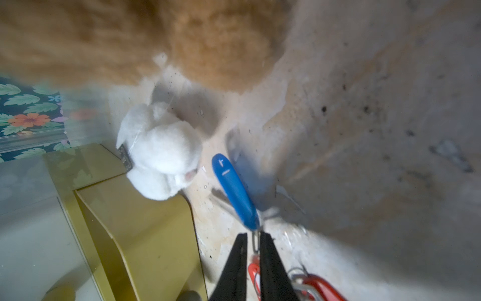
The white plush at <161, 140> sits 7 cm from the gripper's fingertips.
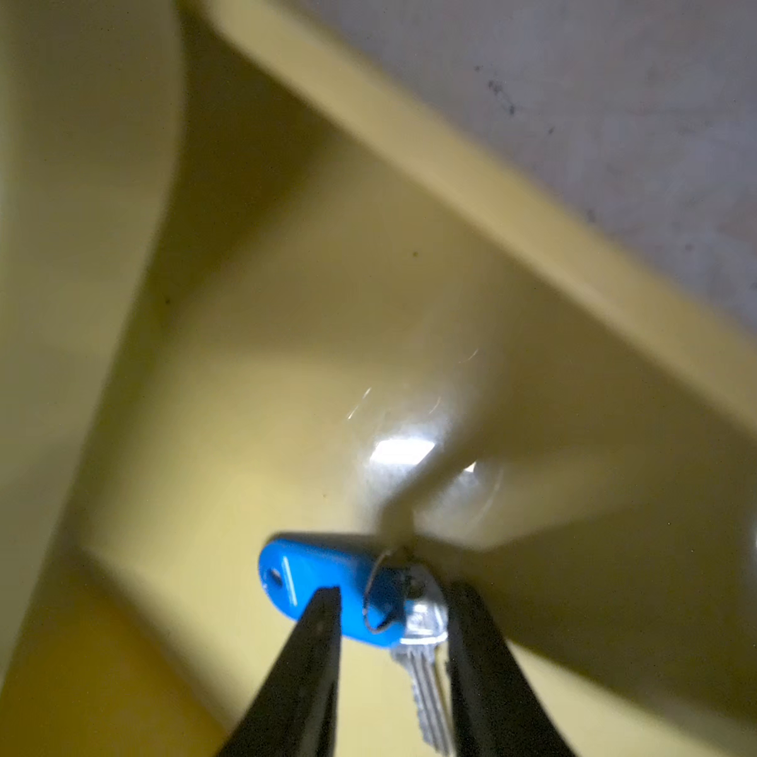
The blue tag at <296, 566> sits 3 cm from the gripper's fingertips.
